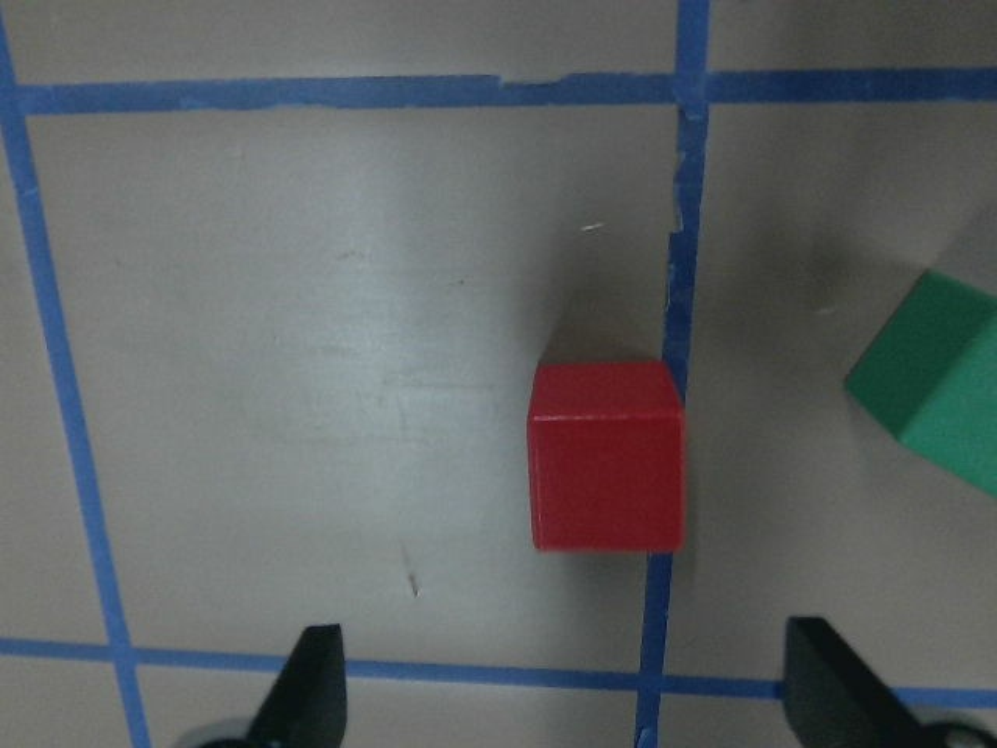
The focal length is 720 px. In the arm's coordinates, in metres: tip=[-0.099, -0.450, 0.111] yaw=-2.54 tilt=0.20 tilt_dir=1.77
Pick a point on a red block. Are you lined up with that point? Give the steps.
Red block: at (608, 421)
Going straight down, the gripper lands at: (560, 495)
Offset right in the picture ~ 0.014 m
Offset up in the picture ~ 0.024 m
Picture right, in the arm's axes = (cos(yaw), sin(yaw)) = (cos(-2.54), sin(-2.54)) = (-0.824, -0.566)
Picture up, in the arm's axes = (-sin(yaw), cos(yaw)) = (0.566, -0.824)
Move = offset right * picture right + offset up * picture up = 0.014 * (-0.824, -0.566) + 0.024 * (0.566, -0.824) = (0.002, -0.028) m
New position = tip + move = (-0.099, -0.450) + (0.002, -0.028) = (-0.097, -0.478) m
Length of the move = sqrt(0.002**2 + (-0.028)**2) = 0.028 m
Lined up (within 0.02 m)? 0.028 >= 0.02, so no
